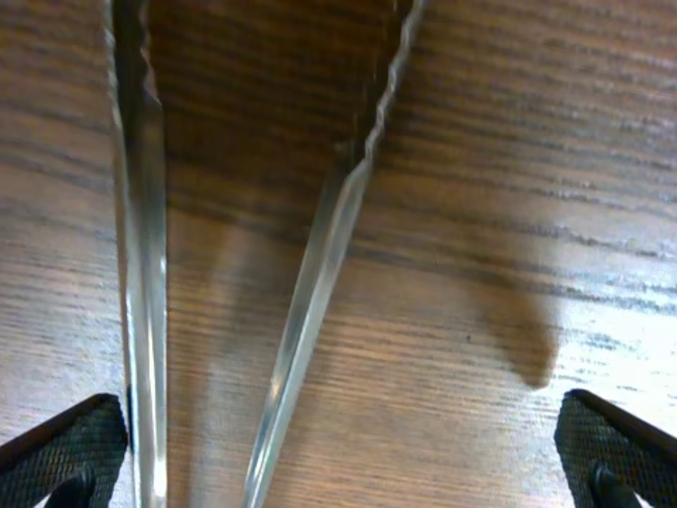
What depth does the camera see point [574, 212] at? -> 82 millimetres
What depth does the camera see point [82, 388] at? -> 110 millimetres
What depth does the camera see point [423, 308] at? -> 94 millimetres
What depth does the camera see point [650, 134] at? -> 75 millimetres
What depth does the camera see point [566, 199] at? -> 81 millimetres
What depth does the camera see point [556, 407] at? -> 104 millimetres
